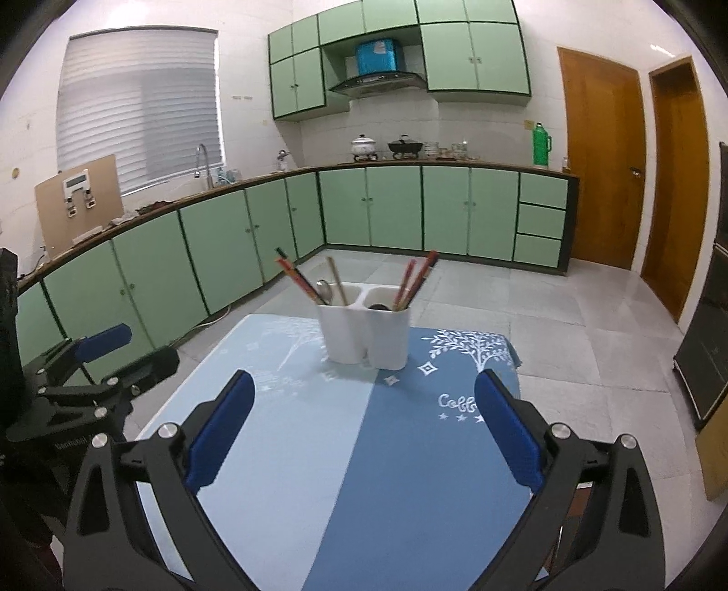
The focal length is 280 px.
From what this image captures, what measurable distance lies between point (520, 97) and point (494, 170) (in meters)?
0.68

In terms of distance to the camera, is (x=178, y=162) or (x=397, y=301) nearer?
(x=397, y=301)

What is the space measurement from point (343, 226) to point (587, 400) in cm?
224.0

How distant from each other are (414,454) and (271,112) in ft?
9.78

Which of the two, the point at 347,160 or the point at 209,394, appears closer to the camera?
the point at 209,394

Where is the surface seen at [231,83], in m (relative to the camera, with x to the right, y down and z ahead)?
(-1.182, -1.889, 1.710)

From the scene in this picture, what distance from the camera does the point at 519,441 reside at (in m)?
0.08

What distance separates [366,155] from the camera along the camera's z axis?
88.47 inches

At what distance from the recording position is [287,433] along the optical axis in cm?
35.0

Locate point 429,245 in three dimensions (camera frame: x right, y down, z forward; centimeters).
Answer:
(51.7, -41.8, 218.1)

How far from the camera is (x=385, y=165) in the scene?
200.1 cm

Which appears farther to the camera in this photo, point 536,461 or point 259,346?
point 259,346

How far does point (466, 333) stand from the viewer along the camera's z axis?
517 millimetres

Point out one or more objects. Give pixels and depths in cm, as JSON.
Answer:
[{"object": "spoon bowl", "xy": [323, 287], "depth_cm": 45.6}]

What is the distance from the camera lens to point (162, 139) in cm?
137.6

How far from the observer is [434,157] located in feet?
6.34

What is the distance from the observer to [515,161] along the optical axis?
197.5cm

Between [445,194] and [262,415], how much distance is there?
77.05 inches
